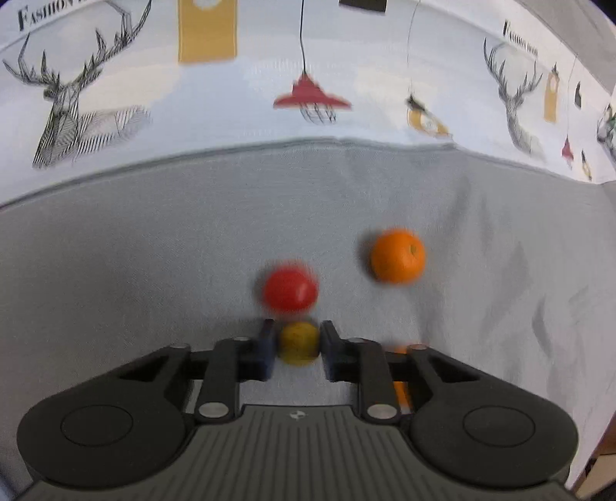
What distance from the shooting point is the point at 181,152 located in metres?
0.193

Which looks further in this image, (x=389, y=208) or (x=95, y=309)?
(x=389, y=208)

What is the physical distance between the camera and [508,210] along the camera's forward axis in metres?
0.244

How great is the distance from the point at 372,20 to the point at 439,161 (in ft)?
0.592

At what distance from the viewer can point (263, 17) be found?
0.212m

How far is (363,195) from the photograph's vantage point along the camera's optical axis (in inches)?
8.28

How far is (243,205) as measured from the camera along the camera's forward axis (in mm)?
188

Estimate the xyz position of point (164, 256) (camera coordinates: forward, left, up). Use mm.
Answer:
(165, 85, 1)

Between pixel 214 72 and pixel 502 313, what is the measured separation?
34.3 centimetres

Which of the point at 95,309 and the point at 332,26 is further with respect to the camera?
the point at 332,26

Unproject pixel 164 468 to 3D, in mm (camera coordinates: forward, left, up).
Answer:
(38, 26, -40)

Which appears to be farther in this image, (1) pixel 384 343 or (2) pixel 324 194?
(2) pixel 324 194

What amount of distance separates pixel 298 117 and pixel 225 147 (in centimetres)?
7.3

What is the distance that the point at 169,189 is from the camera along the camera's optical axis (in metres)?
0.181

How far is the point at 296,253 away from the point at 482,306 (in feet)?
0.507

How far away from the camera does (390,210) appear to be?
210mm

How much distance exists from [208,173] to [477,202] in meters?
0.234

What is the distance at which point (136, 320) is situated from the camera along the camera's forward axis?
14.7 cm

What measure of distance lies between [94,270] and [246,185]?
0.120 m

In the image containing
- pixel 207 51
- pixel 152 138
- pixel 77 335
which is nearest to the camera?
pixel 77 335

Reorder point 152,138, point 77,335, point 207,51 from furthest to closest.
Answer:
1. point 207,51
2. point 152,138
3. point 77,335

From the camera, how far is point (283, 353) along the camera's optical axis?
0.445 feet

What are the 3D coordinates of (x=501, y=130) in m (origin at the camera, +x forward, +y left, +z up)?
(0.326, -0.309, 0.195)
